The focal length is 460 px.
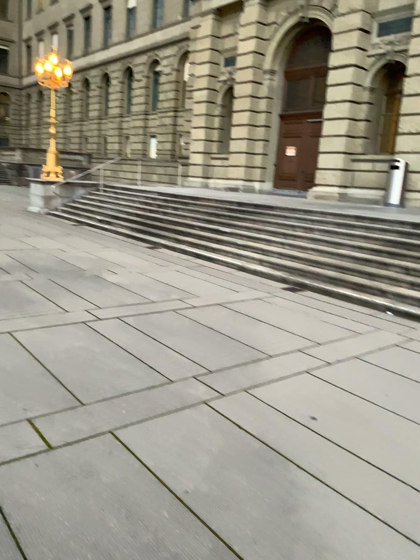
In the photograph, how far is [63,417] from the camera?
3.00 metres

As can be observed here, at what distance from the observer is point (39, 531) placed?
2027mm

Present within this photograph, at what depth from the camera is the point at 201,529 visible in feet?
7.00

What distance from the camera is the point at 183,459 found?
2664 mm

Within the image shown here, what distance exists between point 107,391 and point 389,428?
203 centimetres

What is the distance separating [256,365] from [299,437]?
1.20 metres

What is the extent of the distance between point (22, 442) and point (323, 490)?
1.73 meters

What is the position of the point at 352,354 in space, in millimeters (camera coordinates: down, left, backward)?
(814, -1445, -4691)

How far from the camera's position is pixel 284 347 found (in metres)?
4.72

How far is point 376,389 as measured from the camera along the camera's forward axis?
3.89 meters

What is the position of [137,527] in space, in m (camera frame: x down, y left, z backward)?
(1.15, 0.32, -2.11)

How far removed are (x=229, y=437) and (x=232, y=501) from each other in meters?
0.60

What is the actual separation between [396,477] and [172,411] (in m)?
1.45

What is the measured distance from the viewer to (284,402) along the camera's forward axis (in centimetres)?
350

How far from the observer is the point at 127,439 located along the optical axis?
2.81m

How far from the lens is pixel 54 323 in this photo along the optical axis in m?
4.75

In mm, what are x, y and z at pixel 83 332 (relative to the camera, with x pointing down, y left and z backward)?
(583, 1252, -4613)
